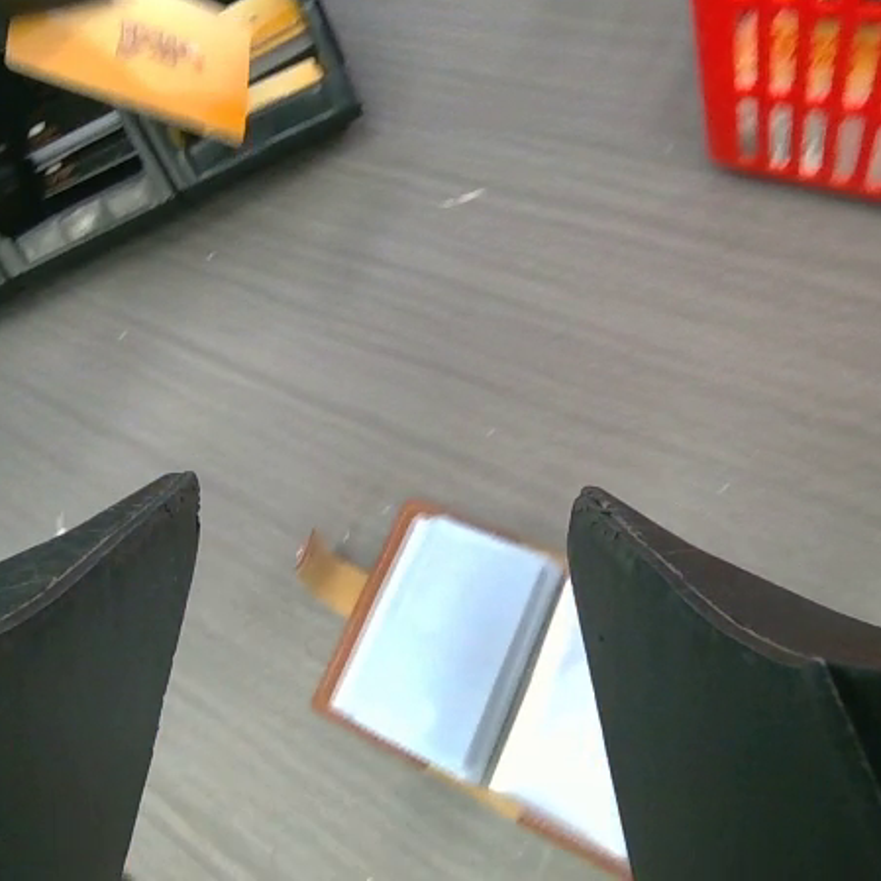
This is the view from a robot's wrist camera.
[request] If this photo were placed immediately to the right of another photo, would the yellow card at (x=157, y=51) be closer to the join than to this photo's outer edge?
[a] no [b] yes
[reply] b
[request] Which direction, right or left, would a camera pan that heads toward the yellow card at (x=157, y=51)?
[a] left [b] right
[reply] a
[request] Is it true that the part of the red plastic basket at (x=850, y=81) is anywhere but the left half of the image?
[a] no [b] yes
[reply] b
